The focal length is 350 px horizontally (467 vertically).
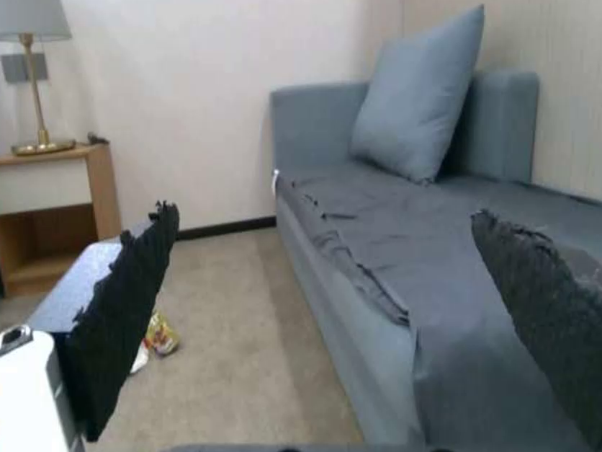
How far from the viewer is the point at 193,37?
1.747 metres

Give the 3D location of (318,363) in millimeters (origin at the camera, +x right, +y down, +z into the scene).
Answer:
(52, 306, 1046)

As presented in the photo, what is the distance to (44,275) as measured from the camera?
1494 mm

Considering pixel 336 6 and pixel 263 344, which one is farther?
pixel 336 6

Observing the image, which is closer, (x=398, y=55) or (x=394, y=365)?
(x=394, y=365)

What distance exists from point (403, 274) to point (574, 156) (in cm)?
75.5

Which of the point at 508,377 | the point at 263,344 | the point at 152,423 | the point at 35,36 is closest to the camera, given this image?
the point at 508,377

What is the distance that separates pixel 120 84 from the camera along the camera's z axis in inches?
67.63

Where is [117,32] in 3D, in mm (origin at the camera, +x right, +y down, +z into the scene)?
(-886, -704, 1667)

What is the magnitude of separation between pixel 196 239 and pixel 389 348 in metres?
1.540

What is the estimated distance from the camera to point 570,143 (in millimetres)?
1066

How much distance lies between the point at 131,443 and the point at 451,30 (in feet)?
4.528

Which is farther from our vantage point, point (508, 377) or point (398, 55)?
point (398, 55)

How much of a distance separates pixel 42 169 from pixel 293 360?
3.857 feet

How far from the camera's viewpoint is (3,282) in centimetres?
144.8

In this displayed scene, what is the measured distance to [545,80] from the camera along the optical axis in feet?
3.691

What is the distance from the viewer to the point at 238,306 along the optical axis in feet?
4.387

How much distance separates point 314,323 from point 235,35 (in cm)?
119.8

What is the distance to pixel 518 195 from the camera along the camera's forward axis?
1064 millimetres

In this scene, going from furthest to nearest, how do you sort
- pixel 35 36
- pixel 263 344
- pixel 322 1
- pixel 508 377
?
pixel 322 1, pixel 35 36, pixel 263 344, pixel 508 377

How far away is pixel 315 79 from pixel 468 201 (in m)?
1.111

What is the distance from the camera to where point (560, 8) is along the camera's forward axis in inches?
41.37

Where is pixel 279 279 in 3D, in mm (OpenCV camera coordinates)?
(-90, 171, 1501)
